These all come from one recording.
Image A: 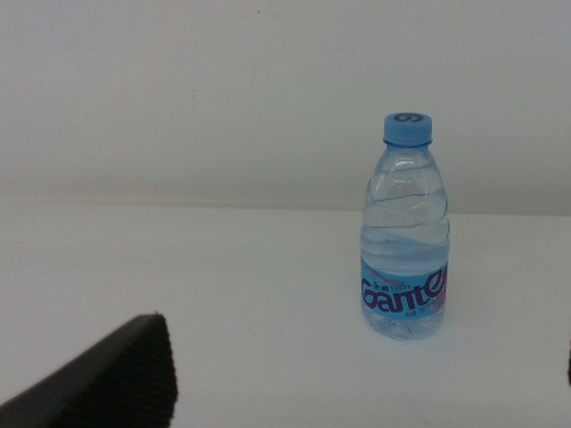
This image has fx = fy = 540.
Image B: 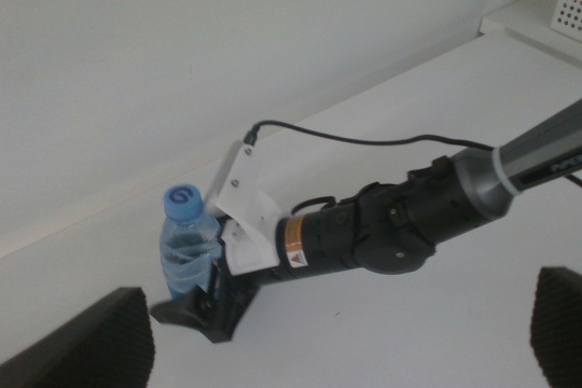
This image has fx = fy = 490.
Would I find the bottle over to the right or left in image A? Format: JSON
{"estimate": "right"}

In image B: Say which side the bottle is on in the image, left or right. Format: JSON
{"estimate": "left"}

